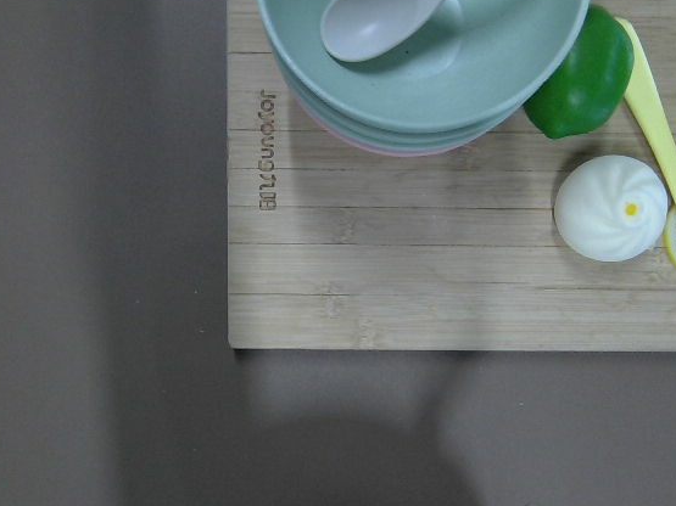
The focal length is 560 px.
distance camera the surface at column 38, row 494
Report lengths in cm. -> 36.2
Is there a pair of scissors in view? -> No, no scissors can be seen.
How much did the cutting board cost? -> The photo can't tell us what the cutting board cost.
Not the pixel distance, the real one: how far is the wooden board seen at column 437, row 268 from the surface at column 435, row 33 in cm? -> 13.2
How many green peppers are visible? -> Just one.
